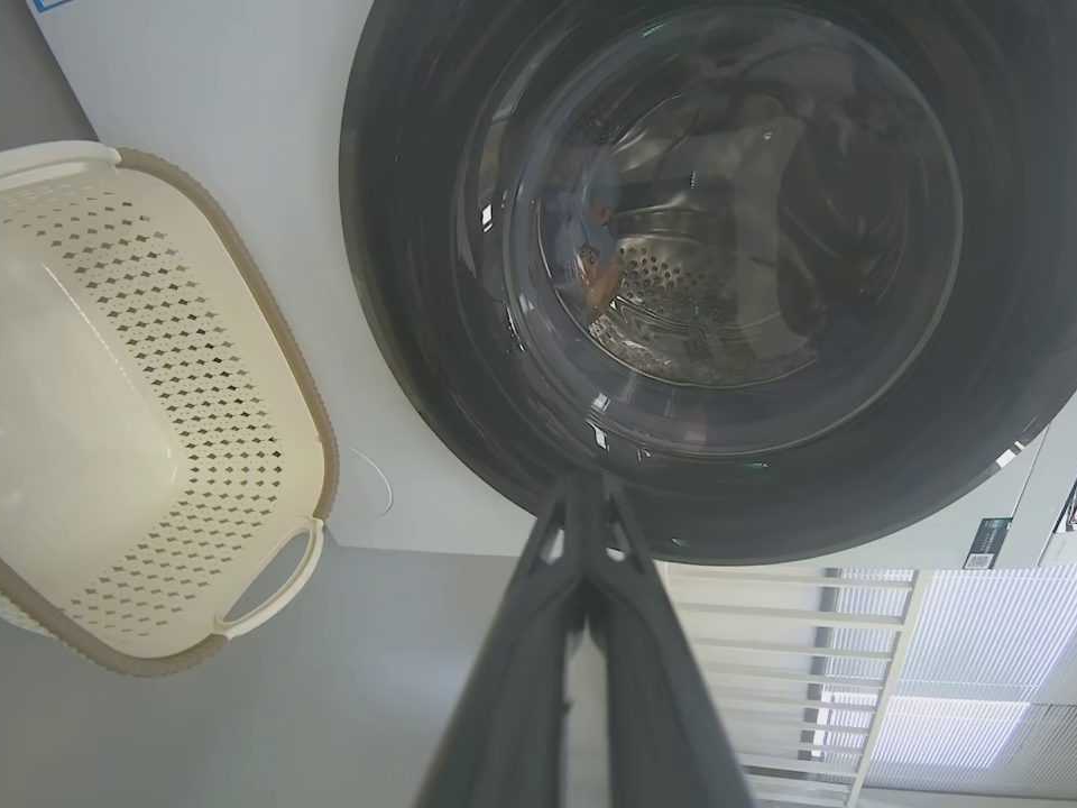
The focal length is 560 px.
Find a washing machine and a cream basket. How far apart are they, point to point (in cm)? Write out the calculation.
Washing machine: pixel (802, 259), depth ≈ 38.3 cm
Cream basket: pixel (109, 444), depth ≈ 42.0 cm
Gap across the image ≈ 53.7 cm
Depth gap = 42.0 − 38.3 = 3.7 cm
Distance = √(gap across the image² + depth gap²) = √(53.7² + 3.7²) = 53.8 cm
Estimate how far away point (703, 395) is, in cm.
44.7
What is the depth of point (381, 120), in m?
0.309
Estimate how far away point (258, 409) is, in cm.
45.5
